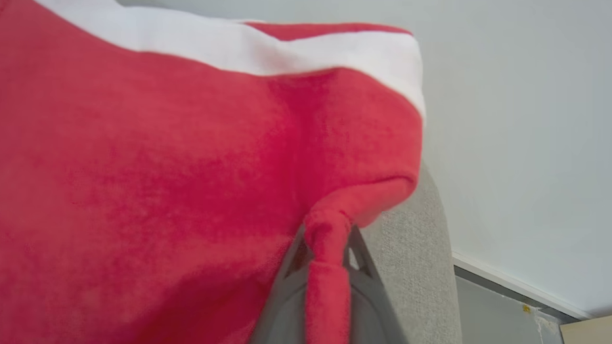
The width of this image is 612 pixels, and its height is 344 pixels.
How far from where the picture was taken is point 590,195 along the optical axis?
0.412m

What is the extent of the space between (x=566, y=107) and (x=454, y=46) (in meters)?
0.154

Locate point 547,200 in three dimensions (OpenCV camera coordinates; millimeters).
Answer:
(353, 39, 434)

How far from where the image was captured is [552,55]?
1.032 ft

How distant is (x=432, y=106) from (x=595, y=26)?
0.164 metres

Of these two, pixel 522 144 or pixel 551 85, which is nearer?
pixel 551 85

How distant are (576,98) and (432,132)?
158mm

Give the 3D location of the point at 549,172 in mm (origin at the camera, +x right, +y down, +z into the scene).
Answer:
(326, -2, 402)

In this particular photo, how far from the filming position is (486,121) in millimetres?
375

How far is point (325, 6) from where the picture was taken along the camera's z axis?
33.2cm

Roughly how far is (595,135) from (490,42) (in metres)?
0.188

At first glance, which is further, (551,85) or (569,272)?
(569,272)

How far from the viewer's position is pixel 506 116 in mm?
366

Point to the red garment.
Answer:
(117, 222)

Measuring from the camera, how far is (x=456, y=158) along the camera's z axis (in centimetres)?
41.7

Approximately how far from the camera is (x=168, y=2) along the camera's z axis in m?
0.360

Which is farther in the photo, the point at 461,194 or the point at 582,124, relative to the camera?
the point at 461,194

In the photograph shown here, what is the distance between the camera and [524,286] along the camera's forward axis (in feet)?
1.917
